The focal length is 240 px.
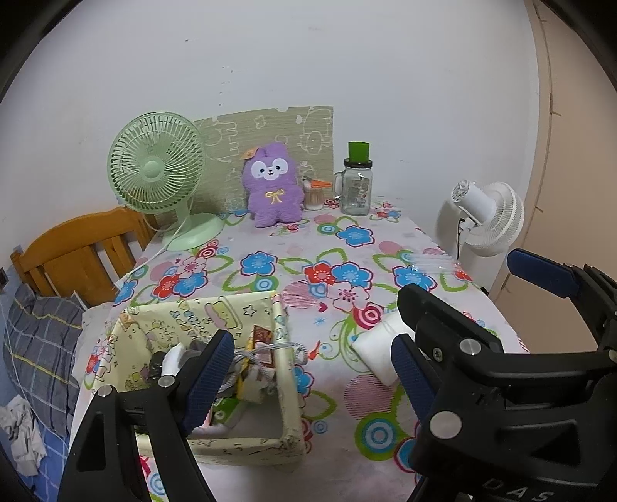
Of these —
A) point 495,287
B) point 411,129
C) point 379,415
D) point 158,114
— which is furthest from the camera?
point 495,287

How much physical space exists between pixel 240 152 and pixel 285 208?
21.8cm

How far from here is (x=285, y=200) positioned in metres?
0.541

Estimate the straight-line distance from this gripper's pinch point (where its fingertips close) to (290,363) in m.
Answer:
0.063

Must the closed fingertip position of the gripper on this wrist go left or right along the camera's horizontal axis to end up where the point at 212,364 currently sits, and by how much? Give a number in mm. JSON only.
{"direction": "left", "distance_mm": 42}

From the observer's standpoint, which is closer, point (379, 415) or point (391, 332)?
point (379, 415)

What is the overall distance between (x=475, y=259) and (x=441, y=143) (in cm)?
69.6

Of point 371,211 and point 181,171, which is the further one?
point 371,211

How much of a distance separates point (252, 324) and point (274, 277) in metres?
0.165

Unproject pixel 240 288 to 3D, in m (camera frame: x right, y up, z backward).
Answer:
(-0.119, -0.031, -0.387)

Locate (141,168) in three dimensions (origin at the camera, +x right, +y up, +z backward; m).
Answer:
(-0.315, 0.188, -0.328)

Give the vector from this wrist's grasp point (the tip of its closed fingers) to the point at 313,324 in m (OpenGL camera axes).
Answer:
(0.004, -0.040, -0.193)

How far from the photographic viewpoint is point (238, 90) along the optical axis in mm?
462

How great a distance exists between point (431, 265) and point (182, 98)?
71.9cm

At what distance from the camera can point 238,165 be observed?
589 mm

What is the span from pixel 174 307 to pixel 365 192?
1.626 feet

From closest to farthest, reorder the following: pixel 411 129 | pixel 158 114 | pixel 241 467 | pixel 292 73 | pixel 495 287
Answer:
1. pixel 241 467
2. pixel 158 114
3. pixel 292 73
4. pixel 411 129
5. pixel 495 287

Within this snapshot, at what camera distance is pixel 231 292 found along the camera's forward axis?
38.0 centimetres

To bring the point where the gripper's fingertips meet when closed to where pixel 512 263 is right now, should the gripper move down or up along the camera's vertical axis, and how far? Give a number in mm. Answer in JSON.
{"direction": "up", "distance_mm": 39}

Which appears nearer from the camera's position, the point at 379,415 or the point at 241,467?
the point at 241,467

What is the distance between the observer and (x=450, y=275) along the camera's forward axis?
0.392 m

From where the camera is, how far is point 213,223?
557mm

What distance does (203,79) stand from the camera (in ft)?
1.362

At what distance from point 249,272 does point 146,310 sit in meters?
0.221

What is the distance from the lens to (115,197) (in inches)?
20.51

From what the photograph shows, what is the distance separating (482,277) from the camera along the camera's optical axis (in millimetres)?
1147

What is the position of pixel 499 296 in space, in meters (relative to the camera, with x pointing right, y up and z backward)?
(1.138, -0.159, -1.094)
